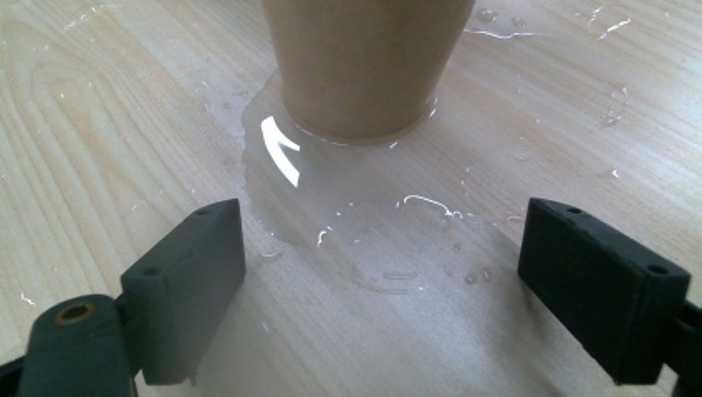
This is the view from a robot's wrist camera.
What's the depth to point (53, 268) (centimetres)? A rough figure will do.

Approximately 10 centimeters.

Give me the range from the camera to point (227, 85). (in centimetres) A rough figure will do.

Approximately 14 centimeters.

Find the real distance, not the image one, between point (247, 121) and point (620, 283). (in centimetres) A rough figure will do.

Approximately 12 centimeters.

Depth of point (620, 283) from the viewer (centimetres)? A rough figure will do.

Approximately 6 centimeters.

